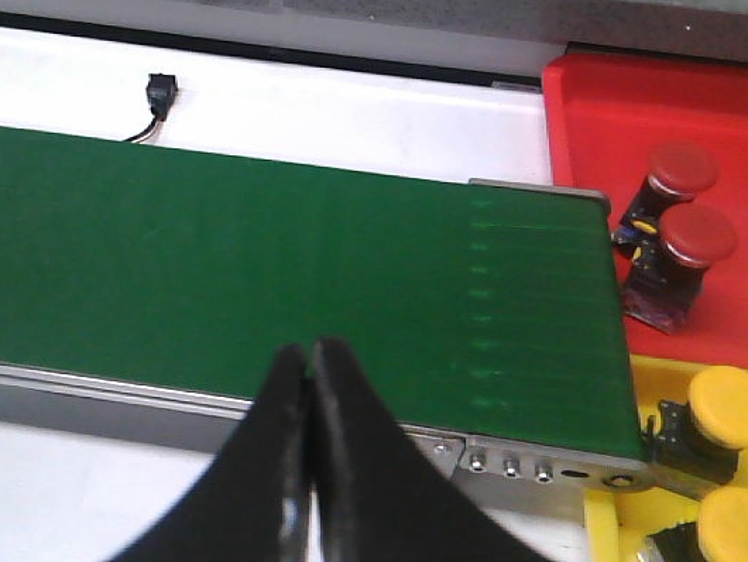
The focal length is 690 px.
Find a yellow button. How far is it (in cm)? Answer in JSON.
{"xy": [724, 393], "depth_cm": 30.9}
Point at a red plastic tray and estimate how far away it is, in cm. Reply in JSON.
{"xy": [614, 106], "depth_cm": 53.4}
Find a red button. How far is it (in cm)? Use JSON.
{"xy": [699, 236], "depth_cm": 36.2}
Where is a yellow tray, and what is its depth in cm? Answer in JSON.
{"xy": [621, 520], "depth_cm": 34.7}
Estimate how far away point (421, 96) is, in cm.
55.1
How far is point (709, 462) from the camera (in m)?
0.324
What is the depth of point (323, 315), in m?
0.342
